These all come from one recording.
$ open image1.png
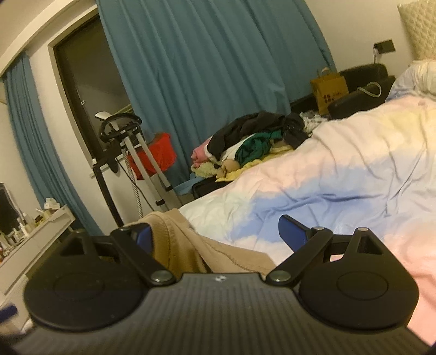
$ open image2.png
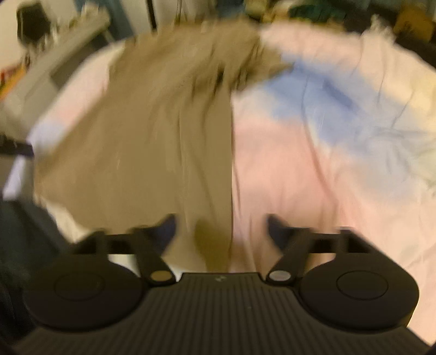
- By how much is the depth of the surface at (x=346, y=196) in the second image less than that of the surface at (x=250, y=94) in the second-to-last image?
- 4.1 feet.
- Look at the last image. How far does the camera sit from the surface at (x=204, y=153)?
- ~1.0 feet.
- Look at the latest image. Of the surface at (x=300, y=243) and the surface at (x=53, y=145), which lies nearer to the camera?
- The surface at (x=300, y=243).
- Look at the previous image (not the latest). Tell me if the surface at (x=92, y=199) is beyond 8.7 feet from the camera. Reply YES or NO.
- NO.
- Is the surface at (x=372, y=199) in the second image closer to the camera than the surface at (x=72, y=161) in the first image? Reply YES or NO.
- YES.
